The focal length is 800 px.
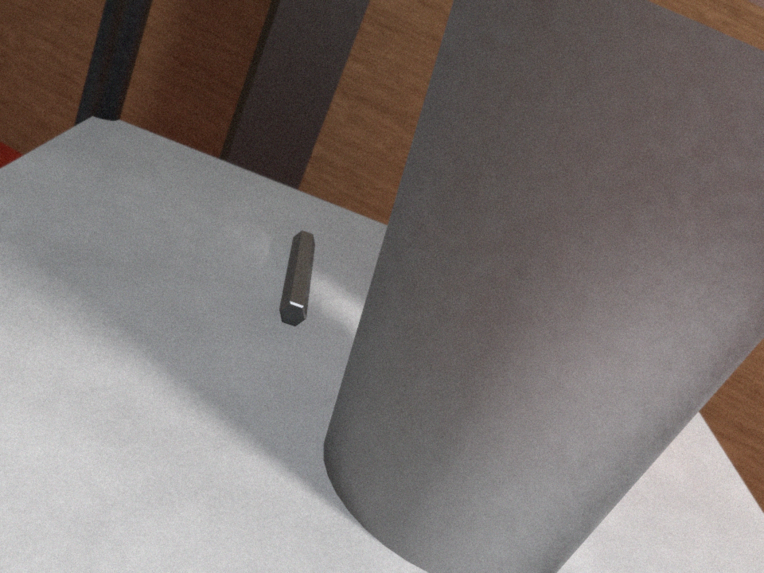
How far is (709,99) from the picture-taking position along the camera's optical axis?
0.342ft

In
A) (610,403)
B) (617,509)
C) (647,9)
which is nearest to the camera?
(647,9)

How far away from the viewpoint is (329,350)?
8.36 inches

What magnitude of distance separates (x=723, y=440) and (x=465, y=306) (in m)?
2.754

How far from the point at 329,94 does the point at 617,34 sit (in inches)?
89.54

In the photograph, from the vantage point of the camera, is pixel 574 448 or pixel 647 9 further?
pixel 574 448

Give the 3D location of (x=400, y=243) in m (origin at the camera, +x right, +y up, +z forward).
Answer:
(0.003, 0.008, 0.142)

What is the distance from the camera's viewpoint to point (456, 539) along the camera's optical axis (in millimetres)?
146

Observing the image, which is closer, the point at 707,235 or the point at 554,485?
the point at 707,235

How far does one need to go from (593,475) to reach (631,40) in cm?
7.3

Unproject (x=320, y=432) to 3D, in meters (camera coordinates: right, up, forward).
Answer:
(-0.014, -0.032, 0.177)

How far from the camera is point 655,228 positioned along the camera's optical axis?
11.3cm

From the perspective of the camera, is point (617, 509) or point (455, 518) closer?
point (455, 518)

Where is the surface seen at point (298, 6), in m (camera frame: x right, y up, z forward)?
(-0.227, 0.764, 2.189)

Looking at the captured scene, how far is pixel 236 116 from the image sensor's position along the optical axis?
7.990 ft

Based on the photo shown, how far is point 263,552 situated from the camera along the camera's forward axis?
0.456ft

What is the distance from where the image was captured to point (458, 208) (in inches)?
5.04

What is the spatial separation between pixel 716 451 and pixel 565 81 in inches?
7.15

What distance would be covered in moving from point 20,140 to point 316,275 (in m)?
3.484

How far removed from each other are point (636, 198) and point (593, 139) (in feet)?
0.034

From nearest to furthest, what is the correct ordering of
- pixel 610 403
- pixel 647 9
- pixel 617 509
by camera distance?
1. pixel 647 9
2. pixel 610 403
3. pixel 617 509

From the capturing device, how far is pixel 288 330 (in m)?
0.213

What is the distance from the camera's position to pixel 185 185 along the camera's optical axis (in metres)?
0.275
